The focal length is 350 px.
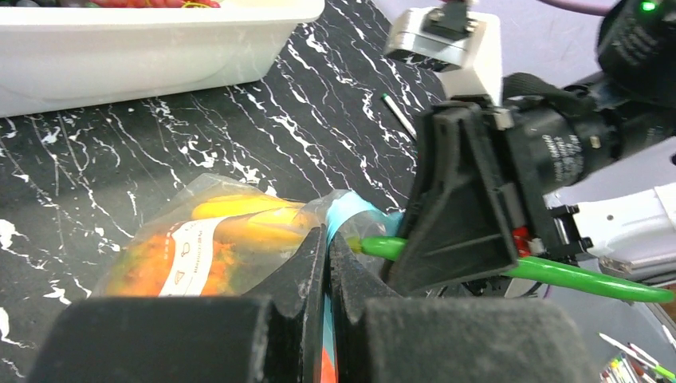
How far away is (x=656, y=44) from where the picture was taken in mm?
154

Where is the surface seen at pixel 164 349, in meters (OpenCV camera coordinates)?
(-0.015, 0.014, 0.032)

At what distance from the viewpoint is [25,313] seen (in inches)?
10.97

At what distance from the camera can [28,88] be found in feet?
0.979

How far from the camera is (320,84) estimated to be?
1.812 ft

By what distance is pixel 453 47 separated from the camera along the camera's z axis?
18.9cm

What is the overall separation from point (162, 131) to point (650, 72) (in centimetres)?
42.0

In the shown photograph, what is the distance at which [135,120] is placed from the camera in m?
0.388

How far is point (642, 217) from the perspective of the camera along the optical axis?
0.399m

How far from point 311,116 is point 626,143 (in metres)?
0.386

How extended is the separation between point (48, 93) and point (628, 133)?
45.0 cm

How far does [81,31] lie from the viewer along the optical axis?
0.862 ft

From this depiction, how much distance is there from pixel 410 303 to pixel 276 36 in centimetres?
42.4

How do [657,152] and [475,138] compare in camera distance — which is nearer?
[475,138]

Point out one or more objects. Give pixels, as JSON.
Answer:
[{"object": "teal-blue zipper", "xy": [350, 211]}]

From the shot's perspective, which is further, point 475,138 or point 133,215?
point 133,215

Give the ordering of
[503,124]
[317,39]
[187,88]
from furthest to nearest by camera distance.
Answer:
[317,39] > [187,88] > [503,124]

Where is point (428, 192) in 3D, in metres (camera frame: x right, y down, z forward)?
(0.063, -0.001, 0.223)
